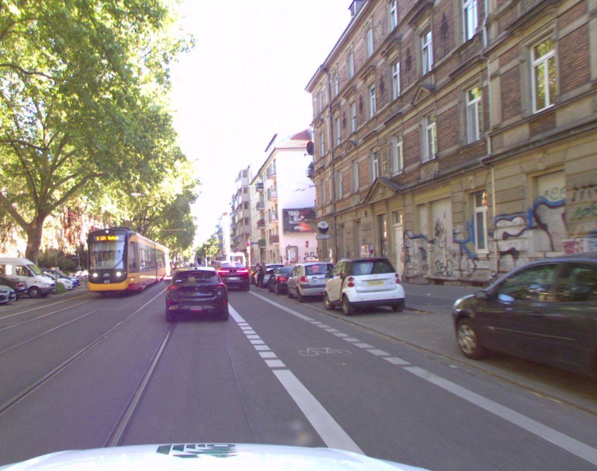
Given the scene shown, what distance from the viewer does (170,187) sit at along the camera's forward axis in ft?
179

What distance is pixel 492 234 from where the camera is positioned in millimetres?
18587

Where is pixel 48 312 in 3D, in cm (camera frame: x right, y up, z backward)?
(-878, -266, -1541)

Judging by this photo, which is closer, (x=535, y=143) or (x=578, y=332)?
(x=578, y=332)

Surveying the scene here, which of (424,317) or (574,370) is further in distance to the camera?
(424,317)

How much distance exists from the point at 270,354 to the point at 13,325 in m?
8.48

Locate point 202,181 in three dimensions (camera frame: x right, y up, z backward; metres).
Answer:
(-12.75, 6.98, -61.90)

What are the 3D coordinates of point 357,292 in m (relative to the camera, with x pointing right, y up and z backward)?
(1.42, -1.54, -13.59)

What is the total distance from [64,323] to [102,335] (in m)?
3.30

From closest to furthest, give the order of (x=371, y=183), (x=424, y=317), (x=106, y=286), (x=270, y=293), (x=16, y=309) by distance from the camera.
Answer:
1. (x=424, y=317)
2. (x=16, y=309)
3. (x=106, y=286)
4. (x=270, y=293)
5. (x=371, y=183)

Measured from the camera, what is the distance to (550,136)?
15357 mm

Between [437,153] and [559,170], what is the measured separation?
21.3 ft

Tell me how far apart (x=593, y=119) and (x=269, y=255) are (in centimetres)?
5568

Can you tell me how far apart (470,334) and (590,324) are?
86.3 inches

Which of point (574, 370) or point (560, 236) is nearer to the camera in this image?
point (574, 370)

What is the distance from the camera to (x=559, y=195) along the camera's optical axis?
15.8m

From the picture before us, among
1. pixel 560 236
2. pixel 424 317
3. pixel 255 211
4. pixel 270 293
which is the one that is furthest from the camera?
pixel 255 211

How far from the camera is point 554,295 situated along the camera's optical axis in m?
6.25

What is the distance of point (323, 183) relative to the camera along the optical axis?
39119mm

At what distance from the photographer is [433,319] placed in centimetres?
1171

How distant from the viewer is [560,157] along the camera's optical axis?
15313 millimetres

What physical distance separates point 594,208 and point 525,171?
284 cm

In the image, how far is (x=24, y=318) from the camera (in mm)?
13636
